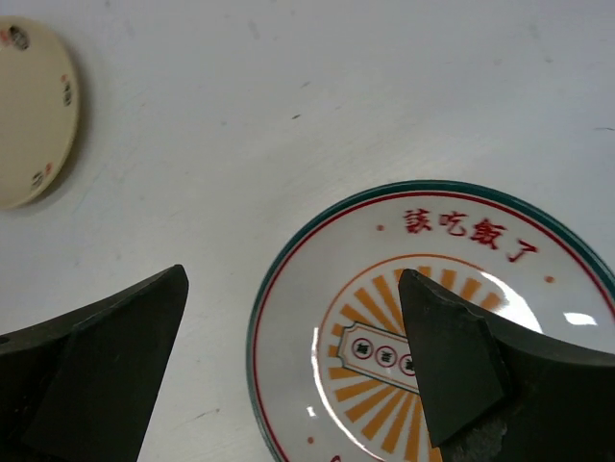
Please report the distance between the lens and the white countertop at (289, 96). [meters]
About 0.242 meters

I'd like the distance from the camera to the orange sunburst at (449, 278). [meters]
About 0.206 meters

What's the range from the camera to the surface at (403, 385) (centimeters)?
About 21.3 centimeters

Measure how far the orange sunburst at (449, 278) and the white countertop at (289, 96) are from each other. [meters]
About 0.149 meters

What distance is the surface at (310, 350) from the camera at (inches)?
About 8.9 inches

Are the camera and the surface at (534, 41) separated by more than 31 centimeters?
No

